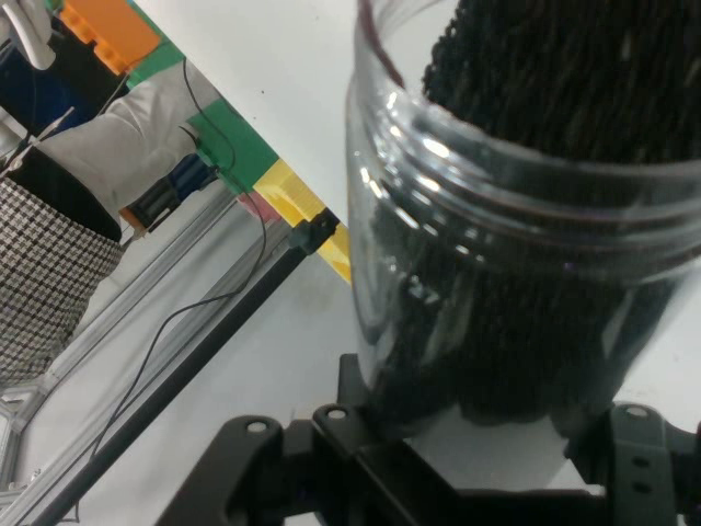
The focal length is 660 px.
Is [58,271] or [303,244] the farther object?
[58,271]

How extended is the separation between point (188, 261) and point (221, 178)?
0.723 m

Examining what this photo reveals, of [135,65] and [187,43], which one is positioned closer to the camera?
[187,43]

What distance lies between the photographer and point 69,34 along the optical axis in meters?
2.212

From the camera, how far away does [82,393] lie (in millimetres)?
2616

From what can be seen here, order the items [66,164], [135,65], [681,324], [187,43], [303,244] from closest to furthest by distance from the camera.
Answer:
[681,324] < [187,43] < [303,244] < [66,164] < [135,65]

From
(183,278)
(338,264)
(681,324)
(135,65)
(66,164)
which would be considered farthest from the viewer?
(183,278)

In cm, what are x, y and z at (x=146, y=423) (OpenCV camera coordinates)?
(-23.2, 18.3, 75.7)

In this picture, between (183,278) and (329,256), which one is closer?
(329,256)

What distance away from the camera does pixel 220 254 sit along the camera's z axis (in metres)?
2.647

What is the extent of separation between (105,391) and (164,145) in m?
1.048

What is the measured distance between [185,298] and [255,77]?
2.137 metres

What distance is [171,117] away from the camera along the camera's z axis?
5.918 ft

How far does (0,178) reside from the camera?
1.453 metres

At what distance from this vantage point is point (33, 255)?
61.29 inches

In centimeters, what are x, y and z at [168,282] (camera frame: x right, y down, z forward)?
(-78.8, 8.4, 286.5)

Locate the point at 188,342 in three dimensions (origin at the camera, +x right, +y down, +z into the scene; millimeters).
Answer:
(-551, 272, 2258)

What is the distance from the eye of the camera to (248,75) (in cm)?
55.7

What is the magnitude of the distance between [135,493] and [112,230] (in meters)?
0.669

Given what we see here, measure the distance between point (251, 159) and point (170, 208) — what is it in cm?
51.0

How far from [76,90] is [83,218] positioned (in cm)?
85.7

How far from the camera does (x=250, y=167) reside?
217.9 cm

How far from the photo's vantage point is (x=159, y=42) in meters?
2.079
